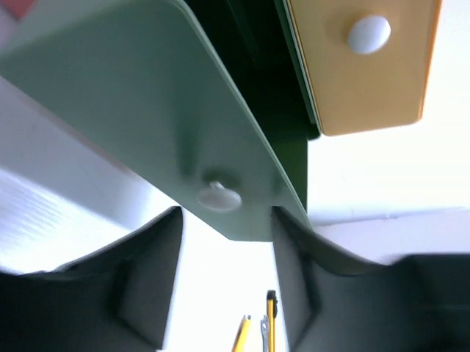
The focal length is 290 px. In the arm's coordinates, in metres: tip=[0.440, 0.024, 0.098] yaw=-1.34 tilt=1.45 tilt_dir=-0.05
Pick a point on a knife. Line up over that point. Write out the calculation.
Knife: pixel (269, 319)
Going straight down, the gripper lands at: (225, 211)
Gap right in the picture ≈ 0.390 m
Gap up in the picture ≈ -0.078 m
Picture right, in the arm's axes = (cos(yaw), sin(yaw)) = (cos(-1.34), sin(-1.34)) = (0.229, -0.973)
Picture up, in the arm's axes = (-sin(yaw), cos(yaw)) = (0.973, 0.229)
Move = gap right × picture right + gap up × picture up = 0.390 × (0.229, -0.973) + (-0.078) × (0.973, 0.229) = (0.013, -0.397) m
Goal = tip + move = (0.440, 0.024) + (0.013, -0.397) = (0.453, -0.373) m
Distance to move = √(0.013² + (-0.397)²) = 0.397 m
Lined up to begin with (within 0.02 m)? 0.397 ≥ 0.02, so no
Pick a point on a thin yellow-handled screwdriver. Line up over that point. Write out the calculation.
Thin yellow-handled screwdriver: pixel (241, 334)
Going straight down, the gripper lands at: (225, 211)
Gap right in the picture ≈ 0.265 m
Gap up in the picture ≈ -0.088 m
Picture right, in the arm's axes = (cos(yaw), sin(yaw)) = (cos(-1.34), sin(-1.34)) = (0.229, -0.973)
Picture up, in the arm's axes = (-sin(yaw), cos(yaw)) = (0.973, 0.229)
Move = gap right × picture right + gap up × picture up = 0.265 × (0.229, -0.973) + (-0.088) × (0.973, 0.229) = (-0.025, -0.278) m
Goal = tip + move = (0.440, 0.024) + (-0.025, -0.278) = (0.415, -0.254) m
Distance to move = √((-0.025)² + (-0.278)²) = 0.279 m
Lined up to begin with (within 0.02 m)? 0.279 ≥ 0.02, so no
